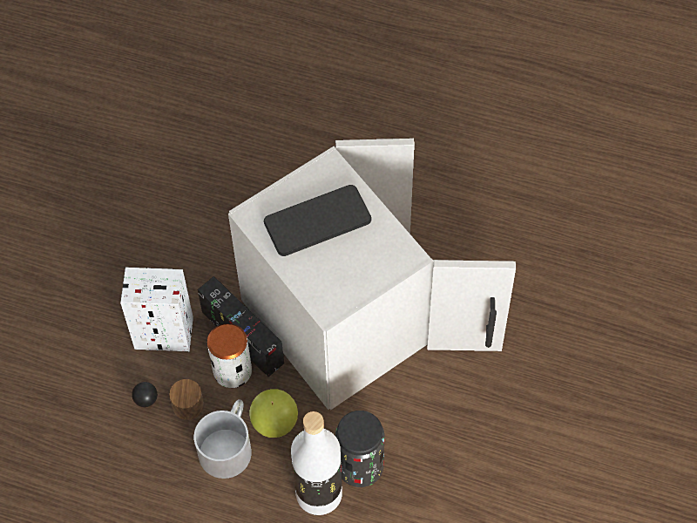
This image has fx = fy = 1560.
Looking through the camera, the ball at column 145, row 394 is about 2.6 m away.
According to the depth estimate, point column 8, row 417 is 2.6 m from the camera.
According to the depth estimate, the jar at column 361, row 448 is 2.4 m from the camera.
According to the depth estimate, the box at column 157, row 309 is 2.6 m from the camera.
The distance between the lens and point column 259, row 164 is 2.9 m.
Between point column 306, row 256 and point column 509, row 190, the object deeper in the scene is point column 509, row 190.
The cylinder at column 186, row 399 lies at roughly 2.6 m from the camera.
